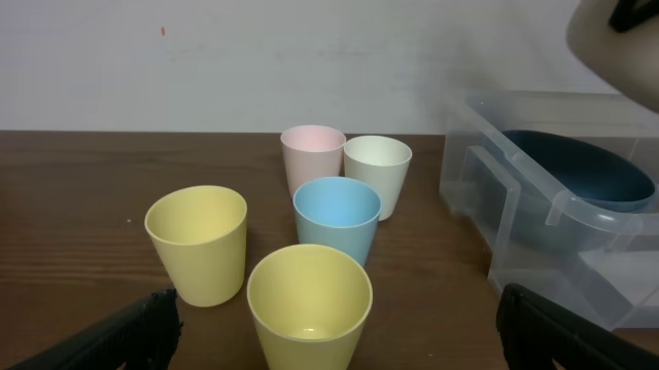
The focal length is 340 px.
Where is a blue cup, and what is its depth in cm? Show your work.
Pixel: (337, 204)
Endpoints: (294, 201), (376, 228)
Size in the image = √((376 − 294)² + (228 − 201)²) = 86 px
Real size ≈ 7.4 cm
Distance = focal length × real size ÷ size in the image = 340 × 7.4 ÷ 86 = 29.3 cm
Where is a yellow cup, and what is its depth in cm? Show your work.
Pixel: (196, 224)
Endpoints: (196, 186), (196, 305)
Size in the image = 305 − 186 = 119 px
Real size ≈ 10.0 cm
Distance = focal length × real size ÷ size in the image = 340 × 10.0 ÷ 119 = 28.6 cm
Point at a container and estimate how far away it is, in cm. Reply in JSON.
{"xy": [575, 250], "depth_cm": 24.1}
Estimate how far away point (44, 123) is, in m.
0.565
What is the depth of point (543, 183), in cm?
24.7
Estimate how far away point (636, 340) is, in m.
0.276
